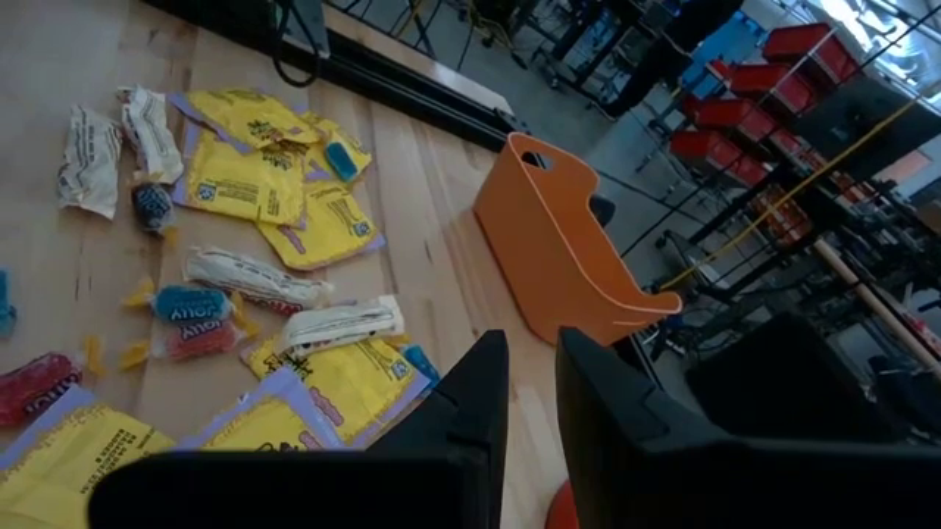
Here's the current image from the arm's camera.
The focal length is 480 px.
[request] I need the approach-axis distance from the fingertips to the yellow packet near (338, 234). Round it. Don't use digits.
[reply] twenty-two centimetres
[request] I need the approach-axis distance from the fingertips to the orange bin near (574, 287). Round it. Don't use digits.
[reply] twenty-four centimetres
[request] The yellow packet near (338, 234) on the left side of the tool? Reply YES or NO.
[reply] YES
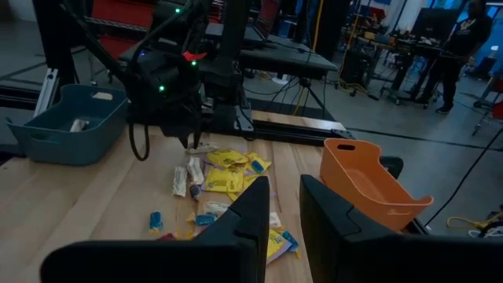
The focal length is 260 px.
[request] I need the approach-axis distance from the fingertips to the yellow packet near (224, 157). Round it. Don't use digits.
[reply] forty centimetres
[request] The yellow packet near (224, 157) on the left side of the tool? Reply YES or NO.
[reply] YES
